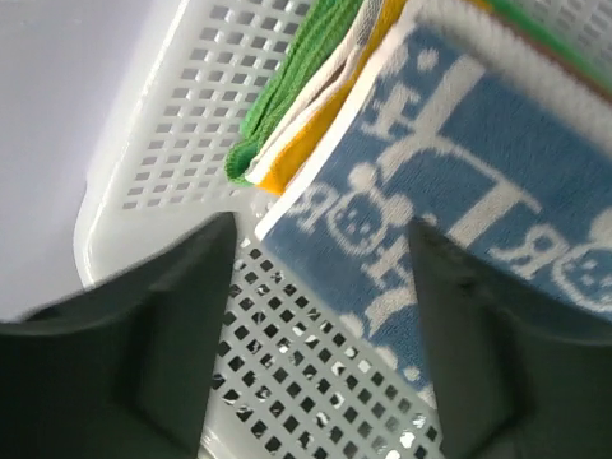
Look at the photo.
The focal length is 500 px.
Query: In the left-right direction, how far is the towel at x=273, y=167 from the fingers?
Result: About 2.4 cm left.
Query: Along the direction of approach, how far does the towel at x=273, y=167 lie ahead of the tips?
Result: Still 6.9 cm.
